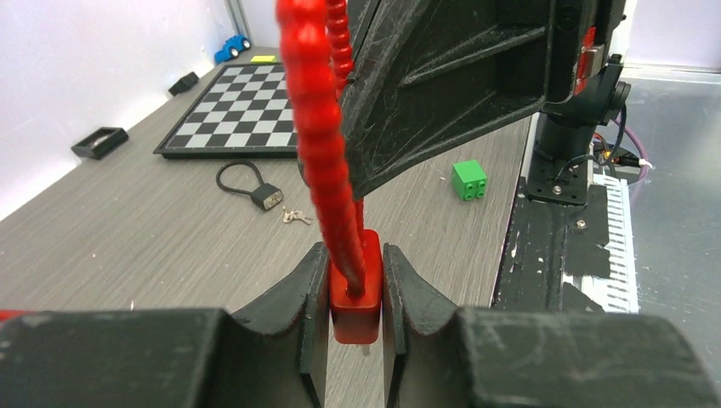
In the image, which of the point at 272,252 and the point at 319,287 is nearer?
the point at 319,287

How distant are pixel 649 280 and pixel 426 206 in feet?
0.818

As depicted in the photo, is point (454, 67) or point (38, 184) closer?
point (454, 67)

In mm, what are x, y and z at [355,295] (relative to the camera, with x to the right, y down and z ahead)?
(-1, 27, 110)

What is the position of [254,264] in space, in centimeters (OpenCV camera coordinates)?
(-12.8, 7.3, 44.5)

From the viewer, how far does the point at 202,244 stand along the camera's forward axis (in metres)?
0.478

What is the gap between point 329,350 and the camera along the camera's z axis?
0.363 m

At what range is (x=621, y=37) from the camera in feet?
1.235

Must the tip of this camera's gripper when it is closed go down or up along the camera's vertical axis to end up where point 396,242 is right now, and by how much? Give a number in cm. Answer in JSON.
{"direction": "down", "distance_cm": 2.7}

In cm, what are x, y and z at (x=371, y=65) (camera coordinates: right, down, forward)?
(0.3, -3.6, 9.4)

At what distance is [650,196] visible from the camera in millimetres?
452

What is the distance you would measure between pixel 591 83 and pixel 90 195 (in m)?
0.714

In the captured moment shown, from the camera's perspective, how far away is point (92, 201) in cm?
56.5

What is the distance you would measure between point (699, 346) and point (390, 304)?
0.385 m

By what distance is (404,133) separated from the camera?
0.105 m

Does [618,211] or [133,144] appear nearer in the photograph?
[618,211]

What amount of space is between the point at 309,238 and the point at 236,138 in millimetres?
249

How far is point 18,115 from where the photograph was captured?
579 millimetres

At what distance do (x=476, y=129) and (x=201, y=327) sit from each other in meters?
0.104

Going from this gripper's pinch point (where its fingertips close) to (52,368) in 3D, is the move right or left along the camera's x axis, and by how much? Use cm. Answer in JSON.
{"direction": "left", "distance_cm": 2.3}

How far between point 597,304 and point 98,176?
0.734m

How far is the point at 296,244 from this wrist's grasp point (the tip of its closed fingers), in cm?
32.3

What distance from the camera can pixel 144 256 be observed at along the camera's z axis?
475 mm

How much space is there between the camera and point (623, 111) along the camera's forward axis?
1.441ft

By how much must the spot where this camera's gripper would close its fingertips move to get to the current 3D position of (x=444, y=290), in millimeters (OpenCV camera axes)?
(93, 73, 245)

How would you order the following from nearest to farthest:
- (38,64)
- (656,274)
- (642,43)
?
(656,274) < (38,64) < (642,43)

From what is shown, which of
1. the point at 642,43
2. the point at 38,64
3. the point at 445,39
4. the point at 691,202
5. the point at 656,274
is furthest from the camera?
the point at 642,43
